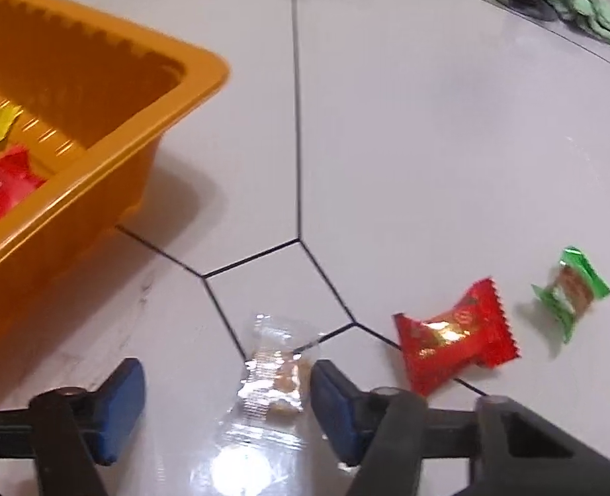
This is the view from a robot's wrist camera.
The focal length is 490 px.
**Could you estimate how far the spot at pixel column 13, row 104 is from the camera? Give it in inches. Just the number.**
9.5

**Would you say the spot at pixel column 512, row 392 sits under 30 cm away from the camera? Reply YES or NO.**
YES

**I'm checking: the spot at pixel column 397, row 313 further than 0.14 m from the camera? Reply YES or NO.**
YES

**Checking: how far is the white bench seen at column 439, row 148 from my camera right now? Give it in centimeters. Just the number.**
26.1

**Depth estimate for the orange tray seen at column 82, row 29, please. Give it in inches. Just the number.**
7.4

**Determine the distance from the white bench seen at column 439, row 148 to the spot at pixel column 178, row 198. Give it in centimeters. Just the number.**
14.2

